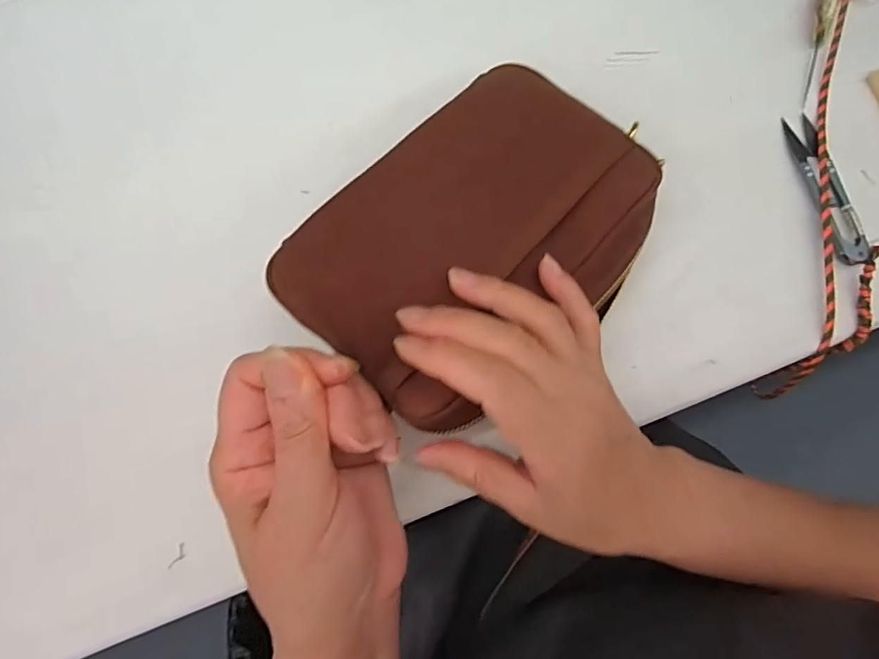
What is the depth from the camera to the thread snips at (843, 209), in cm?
33.4
